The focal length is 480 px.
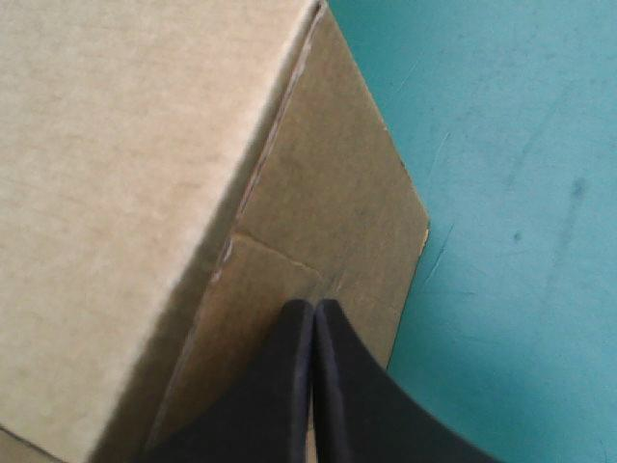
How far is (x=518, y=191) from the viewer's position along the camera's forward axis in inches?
9.83

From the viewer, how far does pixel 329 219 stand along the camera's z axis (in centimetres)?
13.1

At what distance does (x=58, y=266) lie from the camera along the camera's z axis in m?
0.088

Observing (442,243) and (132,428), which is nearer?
(132,428)

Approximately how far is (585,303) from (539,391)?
0.047 meters

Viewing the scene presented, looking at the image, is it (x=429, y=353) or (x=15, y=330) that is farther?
(x=429, y=353)

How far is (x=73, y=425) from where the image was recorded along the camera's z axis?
0.076 meters

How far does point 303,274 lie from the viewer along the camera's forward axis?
0.124 m

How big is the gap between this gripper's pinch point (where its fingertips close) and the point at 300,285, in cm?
1.3

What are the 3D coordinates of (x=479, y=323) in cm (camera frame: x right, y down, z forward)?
(8.7, 5.8, 24.1)

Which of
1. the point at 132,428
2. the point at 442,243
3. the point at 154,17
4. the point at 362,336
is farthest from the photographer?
the point at 442,243

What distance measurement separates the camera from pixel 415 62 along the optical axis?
28.7cm

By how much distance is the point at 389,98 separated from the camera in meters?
0.288

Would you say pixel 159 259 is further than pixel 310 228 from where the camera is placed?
No

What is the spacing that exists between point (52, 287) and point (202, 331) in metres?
0.028

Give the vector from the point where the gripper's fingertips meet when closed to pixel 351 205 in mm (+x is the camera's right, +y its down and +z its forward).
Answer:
(12, -33, 21)

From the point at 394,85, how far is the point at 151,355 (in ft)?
0.803

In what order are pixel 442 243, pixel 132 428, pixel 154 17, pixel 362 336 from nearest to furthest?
pixel 132 428 → pixel 154 17 → pixel 362 336 → pixel 442 243

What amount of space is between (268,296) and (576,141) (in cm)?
20.7

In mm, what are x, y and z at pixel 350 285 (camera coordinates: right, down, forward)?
(15, 26, 163)

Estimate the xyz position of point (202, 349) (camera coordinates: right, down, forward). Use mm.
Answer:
(-20, 27, 91)

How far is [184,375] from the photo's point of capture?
88 millimetres

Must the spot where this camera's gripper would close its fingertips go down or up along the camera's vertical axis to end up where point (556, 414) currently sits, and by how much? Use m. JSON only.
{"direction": "down", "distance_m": 0.062}

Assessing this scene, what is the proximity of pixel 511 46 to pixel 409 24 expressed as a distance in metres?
0.062

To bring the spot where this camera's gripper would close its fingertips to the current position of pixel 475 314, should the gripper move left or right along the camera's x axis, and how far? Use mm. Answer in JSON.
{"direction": "right", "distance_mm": 84}

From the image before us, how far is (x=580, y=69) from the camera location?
0.827ft

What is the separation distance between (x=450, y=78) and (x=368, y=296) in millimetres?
153
